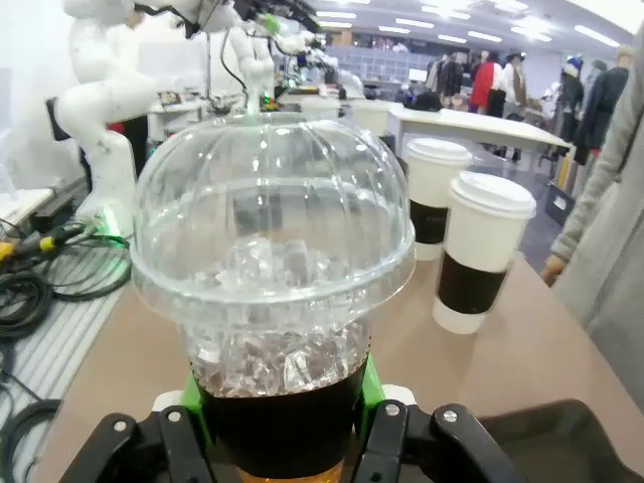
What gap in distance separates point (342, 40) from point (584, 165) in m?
4.653

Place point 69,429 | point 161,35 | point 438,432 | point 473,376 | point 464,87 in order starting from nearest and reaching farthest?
point 438,432, point 69,429, point 473,376, point 161,35, point 464,87

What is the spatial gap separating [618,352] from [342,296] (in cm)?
54.7

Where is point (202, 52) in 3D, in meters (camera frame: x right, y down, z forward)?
(-0.856, -1.416, 2.242)

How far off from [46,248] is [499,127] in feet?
7.333

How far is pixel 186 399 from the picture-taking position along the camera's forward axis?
0.367 feet

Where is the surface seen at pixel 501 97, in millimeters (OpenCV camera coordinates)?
(2583, -2225, 4506)

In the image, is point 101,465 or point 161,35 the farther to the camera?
point 161,35

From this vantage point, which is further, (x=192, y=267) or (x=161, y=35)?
(x=161, y=35)

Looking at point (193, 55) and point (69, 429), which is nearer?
point (69, 429)

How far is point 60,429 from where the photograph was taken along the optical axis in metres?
0.238

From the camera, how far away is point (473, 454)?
83 mm

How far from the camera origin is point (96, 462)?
72 mm

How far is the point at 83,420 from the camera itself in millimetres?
253

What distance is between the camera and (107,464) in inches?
2.88

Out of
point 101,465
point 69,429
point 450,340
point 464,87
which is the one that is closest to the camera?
point 101,465

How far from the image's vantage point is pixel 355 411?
123 millimetres

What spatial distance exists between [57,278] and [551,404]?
89.9 cm

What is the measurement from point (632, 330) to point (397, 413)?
0.495m

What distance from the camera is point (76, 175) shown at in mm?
3048

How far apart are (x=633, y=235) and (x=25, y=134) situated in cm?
372.2

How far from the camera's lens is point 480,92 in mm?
5051

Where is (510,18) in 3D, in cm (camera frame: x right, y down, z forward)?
(320.3, -396.4, 471.9)
